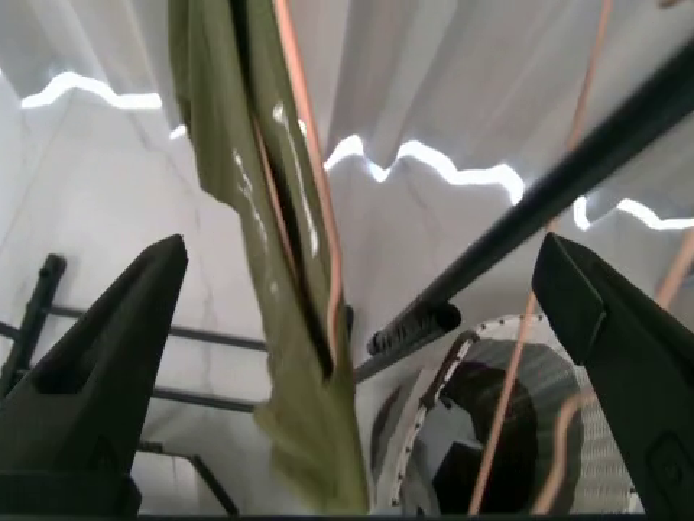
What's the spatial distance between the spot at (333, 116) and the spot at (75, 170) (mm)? The Euclidean distance from the spot at (333, 116) to the spot at (75, 170) measures 686 mm.
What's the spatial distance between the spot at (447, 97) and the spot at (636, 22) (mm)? The Euclidean distance from the spot at (447, 97) to the spot at (636, 22) measures 370 mm.
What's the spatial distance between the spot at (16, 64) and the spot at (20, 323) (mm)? The Euclidean distance from the spot at (16, 64) to the spot at (20, 323) measures 661 mm.
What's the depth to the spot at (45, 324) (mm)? The spot at (45, 324) appears at a camera distance of 1048 mm.
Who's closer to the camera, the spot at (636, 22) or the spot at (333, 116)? Of the spot at (636, 22) and the spot at (333, 116), the shallower in depth is the spot at (636, 22).
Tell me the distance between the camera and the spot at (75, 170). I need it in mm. The camera is separated from the spot at (75, 170) by 1184 mm.
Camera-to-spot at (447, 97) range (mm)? The distance between the lens and the spot at (447, 97) is 1065 mm.
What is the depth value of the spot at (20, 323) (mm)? The spot at (20, 323) lies at roughly 1008 mm from the camera.
